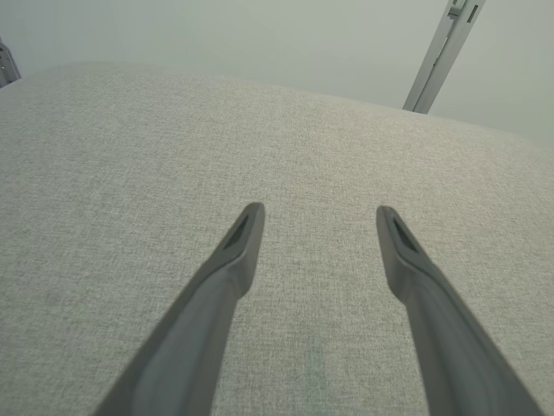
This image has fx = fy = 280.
Pixel (358,59) is how far from the camera? No need to be exact.
Estimated at 592 mm.
At what distance from the camera does pixel (471,64) appear? No need to be exact.
Its depth is about 579 mm.
Is pixel (4,214) more in the foreground than pixel (500,200)?
Yes
